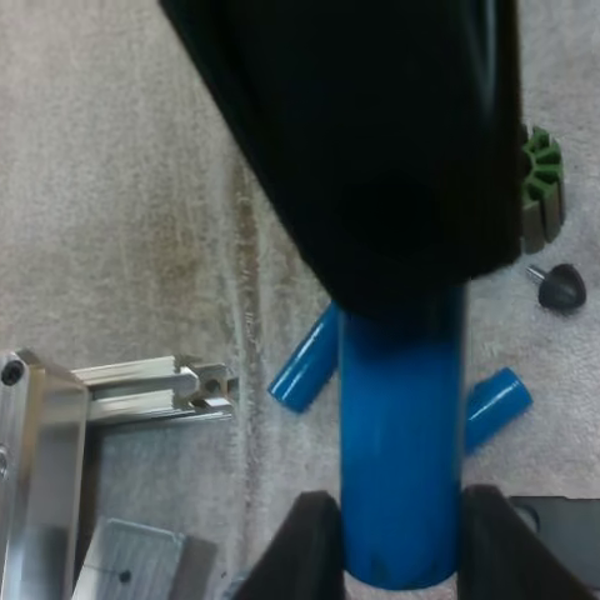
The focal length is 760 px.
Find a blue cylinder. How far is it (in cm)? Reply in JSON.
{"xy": [403, 363], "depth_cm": 8.5}
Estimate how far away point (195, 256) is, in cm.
37.5
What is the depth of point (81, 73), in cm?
44.3
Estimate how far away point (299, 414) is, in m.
0.329
